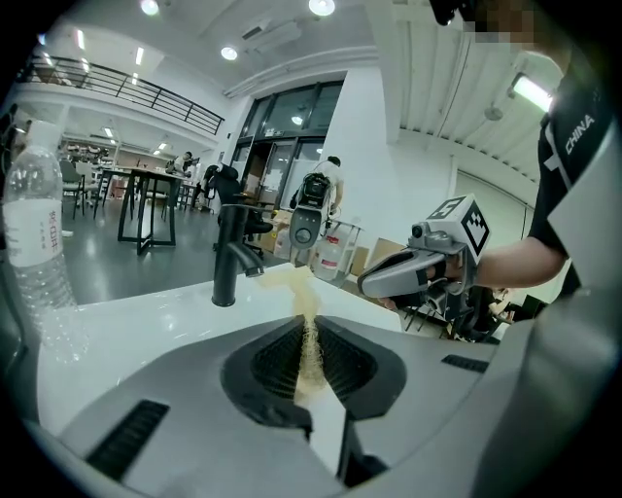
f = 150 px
Question: Guess how far the surface at <405, 177> is from the lens. Answer in m.
Answer: 1.988 m.

Question: Of the surface at <324, 308> and the surface at <417, 182>, which sits deeper in the scene?
Answer: The surface at <417, 182>.

Question: What depth does the camera see the surface at <431, 232> at in m?
Answer: 0.168 m.

Question: How far into the scene is the surface at <227, 212>, counting from the camera in m?
Answer: 0.200 m.

Question: In terms of distance to the camera, which is greater: the surface at <293, 240> or the surface at <258, 286>?
Answer: The surface at <293, 240>.

